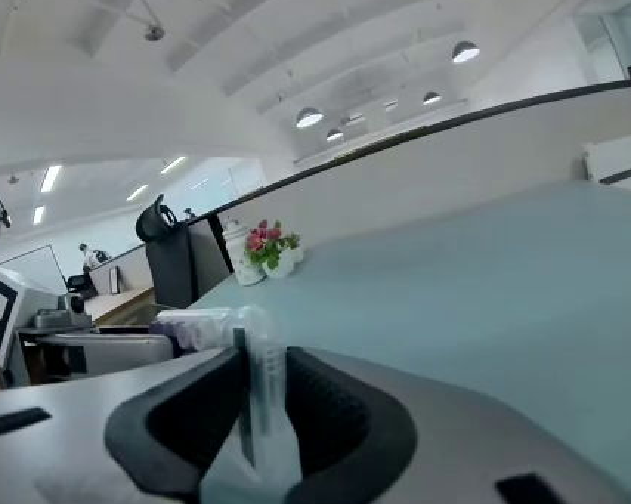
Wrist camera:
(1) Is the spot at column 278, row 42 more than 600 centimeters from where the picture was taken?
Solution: no
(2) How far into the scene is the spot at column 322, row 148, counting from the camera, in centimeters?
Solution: Approximately 605.5 centimeters.
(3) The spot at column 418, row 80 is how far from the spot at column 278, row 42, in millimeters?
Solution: Around 3828 millimeters, point to point.
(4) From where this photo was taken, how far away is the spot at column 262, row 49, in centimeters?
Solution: The spot at column 262, row 49 sits about 286.3 centimeters away.
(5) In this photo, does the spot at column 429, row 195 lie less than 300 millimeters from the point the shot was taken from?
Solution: no
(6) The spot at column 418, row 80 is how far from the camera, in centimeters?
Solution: 469.7 centimeters from the camera.
